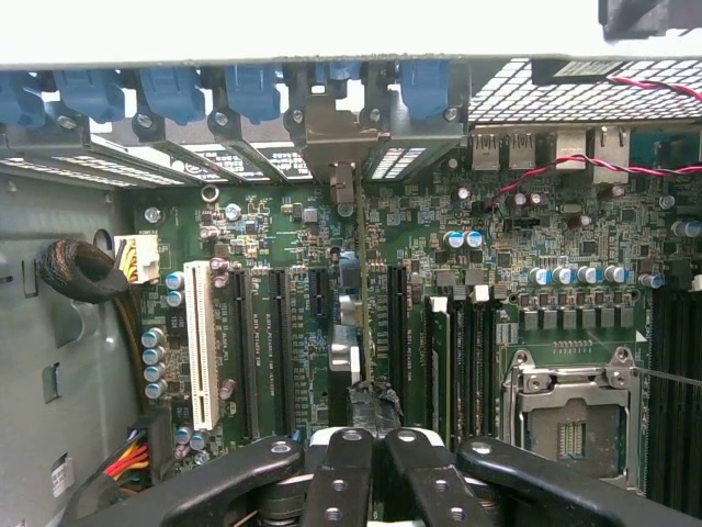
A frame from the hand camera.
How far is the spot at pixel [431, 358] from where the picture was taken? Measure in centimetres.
Estimated at 22.6 centimetres.

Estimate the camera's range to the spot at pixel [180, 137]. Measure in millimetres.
I'd say 118 millimetres.

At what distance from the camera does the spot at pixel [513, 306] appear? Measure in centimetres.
It's roughly 23.1 centimetres from the lens.

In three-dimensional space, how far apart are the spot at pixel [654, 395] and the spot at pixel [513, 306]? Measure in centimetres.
Close to 9.5 centimetres.

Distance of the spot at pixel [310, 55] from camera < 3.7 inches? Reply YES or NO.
YES

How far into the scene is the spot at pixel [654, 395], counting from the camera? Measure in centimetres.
23.6 centimetres, roughly.

